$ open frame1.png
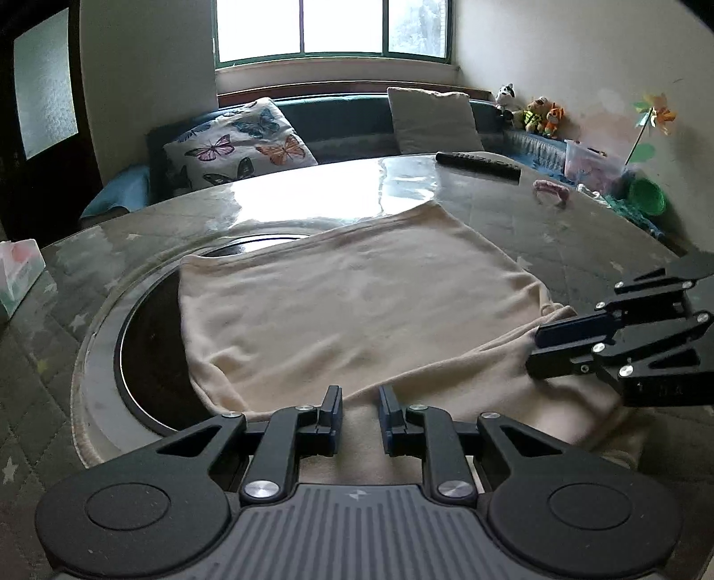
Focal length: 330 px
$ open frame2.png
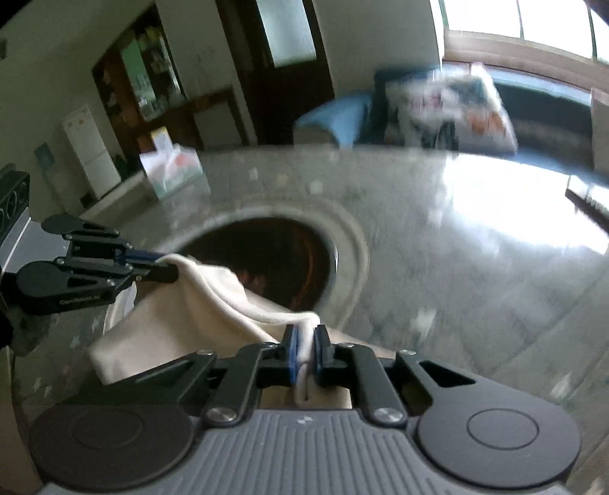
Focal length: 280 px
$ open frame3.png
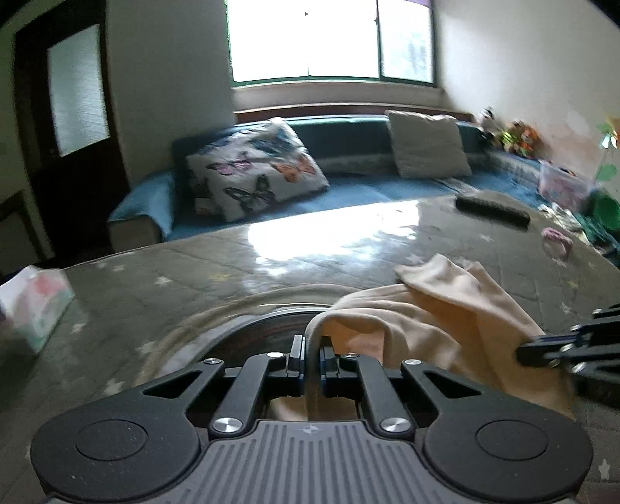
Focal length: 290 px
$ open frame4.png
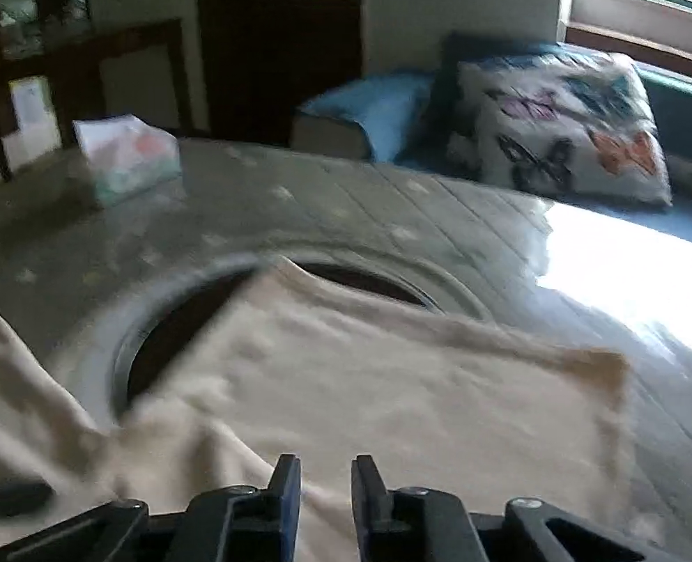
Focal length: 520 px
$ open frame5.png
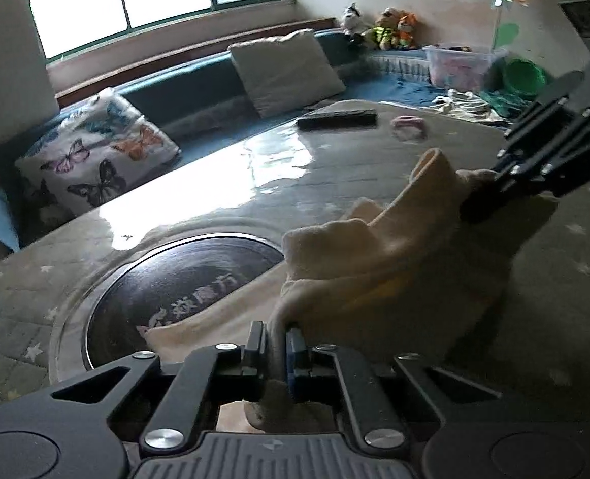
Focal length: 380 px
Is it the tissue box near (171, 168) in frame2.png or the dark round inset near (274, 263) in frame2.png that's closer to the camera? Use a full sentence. Measured from the camera, the closer of the tissue box near (171, 168) in frame2.png and the dark round inset near (274, 263) in frame2.png is the dark round inset.
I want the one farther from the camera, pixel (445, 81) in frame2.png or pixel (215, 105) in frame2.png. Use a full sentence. Between pixel (445, 81) in frame2.png and pixel (215, 105) in frame2.png, the one lying at greater depth is pixel (215, 105) in frame2.png.
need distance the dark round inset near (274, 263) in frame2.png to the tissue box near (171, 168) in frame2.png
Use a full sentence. The Euclidean distance from the dark round inset near (274, 263) in frame2.png to the tissue box near (171, 168) in frame2.png measures 39.2 centimetres.
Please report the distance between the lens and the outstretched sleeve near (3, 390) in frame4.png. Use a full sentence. The distance from the camera to the outstretched sleeve near (3, 390) in frame4.png comes out to 29.1 centimetres.
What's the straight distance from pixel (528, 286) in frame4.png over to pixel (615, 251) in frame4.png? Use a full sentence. The 3D distance between pixel (528, 286) in frame4.png and pixel (615, 251) in frame4.png comes to 12.2 centimetres.
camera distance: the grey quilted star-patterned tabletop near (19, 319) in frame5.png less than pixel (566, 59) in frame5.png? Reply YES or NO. YES
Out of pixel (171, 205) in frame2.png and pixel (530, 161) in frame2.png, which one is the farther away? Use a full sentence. Of pixel (171, 205) in frame2.png and pixel (530, 161) in frame2.png, the one farther from the camera is pixel (530, 161) in frame2.png.
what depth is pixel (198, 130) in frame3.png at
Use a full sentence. The camera sees pixel (198, 130) in frame3.png at a depth of 153.2 centimetres.
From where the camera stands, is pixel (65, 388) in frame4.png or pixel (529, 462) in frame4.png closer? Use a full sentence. Depth-wise, of pixel (65, 388) in frame4.png and pixel (529, 462) in frame4.png, the nearer is pixel (529, 462) in frame4.png.
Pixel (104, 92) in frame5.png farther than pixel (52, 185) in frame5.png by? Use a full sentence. Behind pixel (52, 185) in frame5.png, at a greater camera distance, sits pixel (104, 92) in frame5.png, by 25.3 centimetres.
